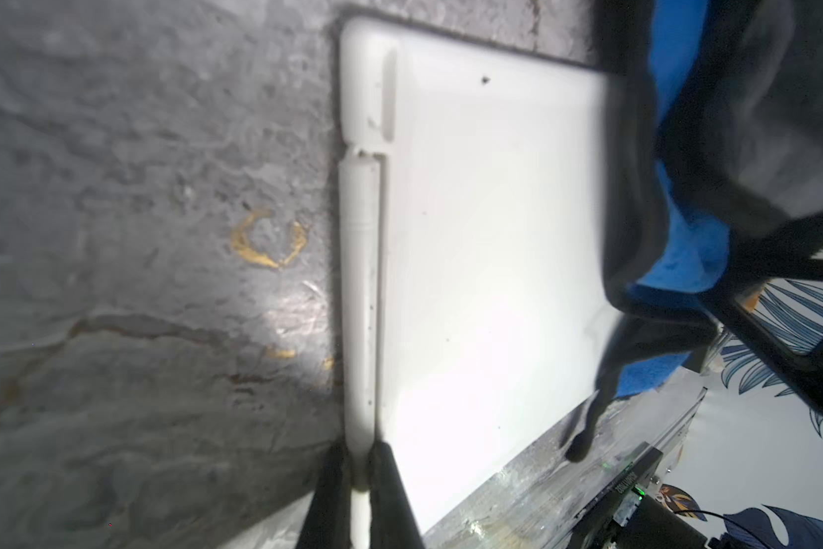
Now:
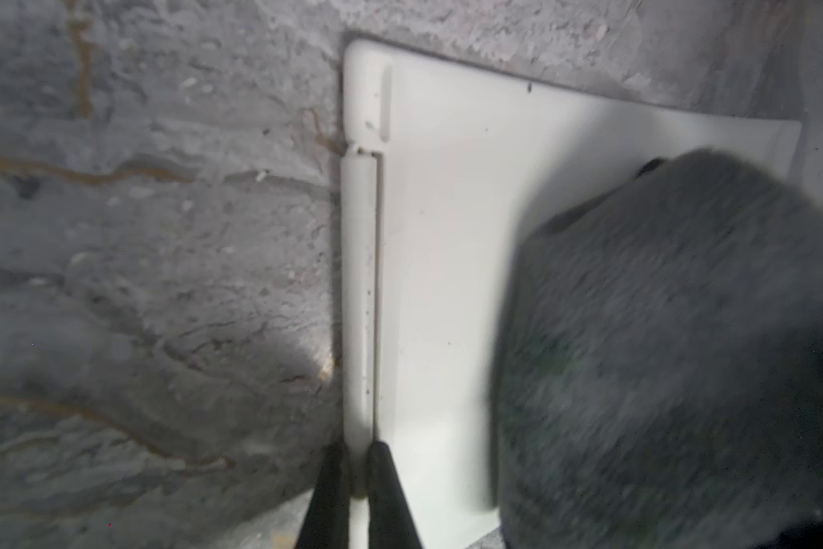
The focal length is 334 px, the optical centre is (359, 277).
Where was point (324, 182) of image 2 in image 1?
moved
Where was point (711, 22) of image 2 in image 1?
out of view
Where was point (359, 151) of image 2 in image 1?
moved
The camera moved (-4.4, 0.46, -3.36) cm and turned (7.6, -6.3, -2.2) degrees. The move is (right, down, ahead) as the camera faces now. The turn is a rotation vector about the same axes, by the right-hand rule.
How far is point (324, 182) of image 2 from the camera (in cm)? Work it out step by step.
Match in image 1: it moved, so can't triangulate
Depth by eye: about 7.1 cm
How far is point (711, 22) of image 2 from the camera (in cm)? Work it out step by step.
Match in image 1: out of view, so can't triangulate
Depth by eye: about 11.5 cm
